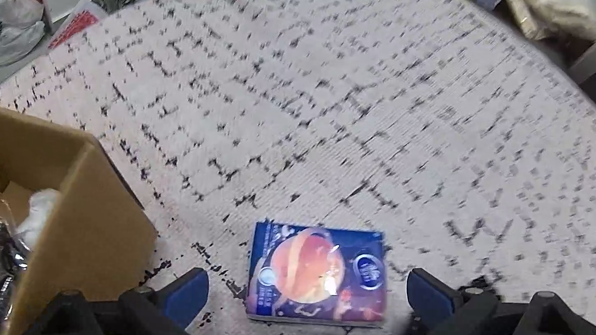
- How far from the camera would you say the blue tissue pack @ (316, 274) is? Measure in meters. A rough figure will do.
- It's roughly 0.16 meters from the lens.
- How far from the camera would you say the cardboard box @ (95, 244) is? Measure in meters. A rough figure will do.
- It's roughly 0.11 meters from the lens.
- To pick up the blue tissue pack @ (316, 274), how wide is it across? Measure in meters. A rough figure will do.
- It's about 0.07 meters across.
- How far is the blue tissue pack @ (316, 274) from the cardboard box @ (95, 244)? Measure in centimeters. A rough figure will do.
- Approximately 10 centimeters.
